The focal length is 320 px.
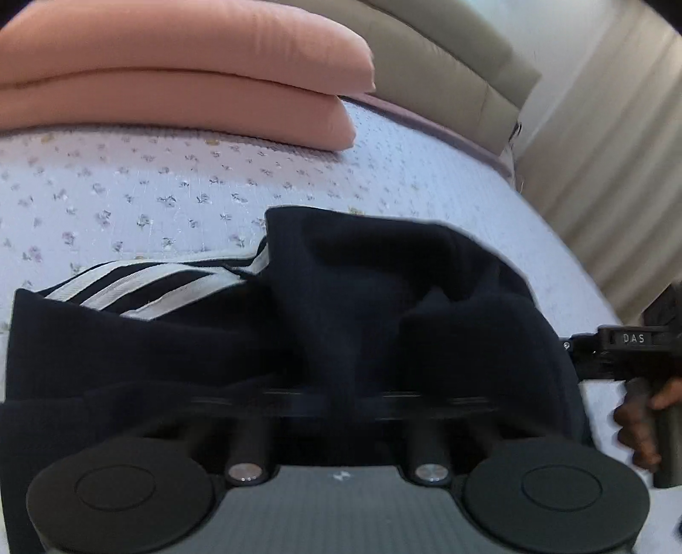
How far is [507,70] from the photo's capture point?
0.982 metres

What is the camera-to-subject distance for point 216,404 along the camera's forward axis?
8.5 cm

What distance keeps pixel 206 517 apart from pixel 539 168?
79.00 inches

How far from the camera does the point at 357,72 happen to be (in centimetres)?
38.1

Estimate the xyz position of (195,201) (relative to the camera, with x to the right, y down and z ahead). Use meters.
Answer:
(-0.123, -0.083, 0.246)

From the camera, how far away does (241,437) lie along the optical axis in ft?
0.228

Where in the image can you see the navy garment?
(384, 307)

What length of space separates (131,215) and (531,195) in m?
1.919

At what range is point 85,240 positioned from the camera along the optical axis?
16.9 centimetres

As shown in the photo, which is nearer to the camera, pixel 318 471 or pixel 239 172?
pixel 318 471

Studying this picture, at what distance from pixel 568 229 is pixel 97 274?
1881 millimetres

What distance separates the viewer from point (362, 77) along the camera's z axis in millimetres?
394

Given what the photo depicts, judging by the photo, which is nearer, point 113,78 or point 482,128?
point 113,78

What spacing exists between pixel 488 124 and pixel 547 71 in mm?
720

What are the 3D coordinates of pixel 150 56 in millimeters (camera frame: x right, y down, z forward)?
(-233, -299, 253)

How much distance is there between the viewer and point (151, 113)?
30.9cm

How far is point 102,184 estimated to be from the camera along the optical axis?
0.208 m

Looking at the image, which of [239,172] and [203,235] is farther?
[239,172]
